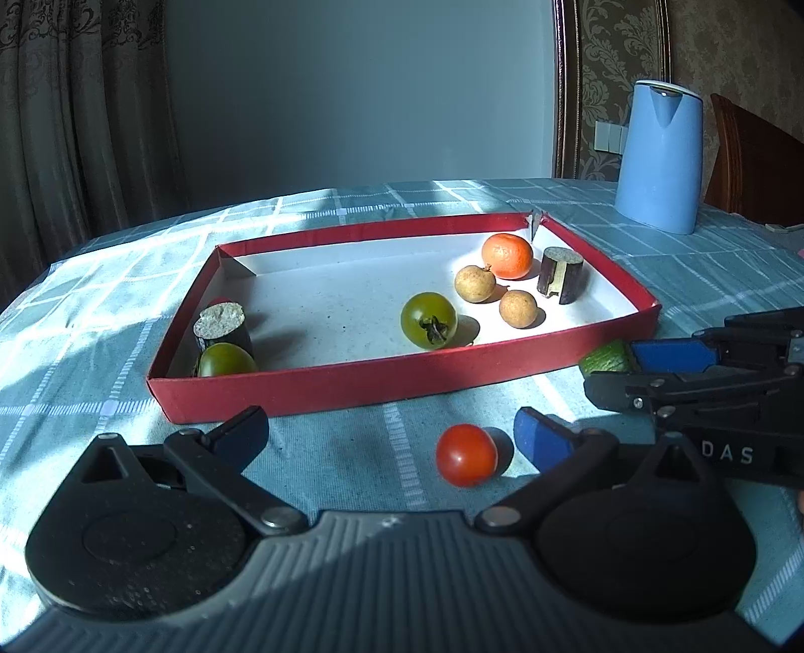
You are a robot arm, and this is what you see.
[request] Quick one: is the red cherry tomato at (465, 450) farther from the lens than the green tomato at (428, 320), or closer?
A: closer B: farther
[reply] A
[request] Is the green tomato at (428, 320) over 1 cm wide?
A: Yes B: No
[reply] A
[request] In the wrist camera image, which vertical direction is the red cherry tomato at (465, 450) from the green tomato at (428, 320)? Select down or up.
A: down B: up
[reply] A
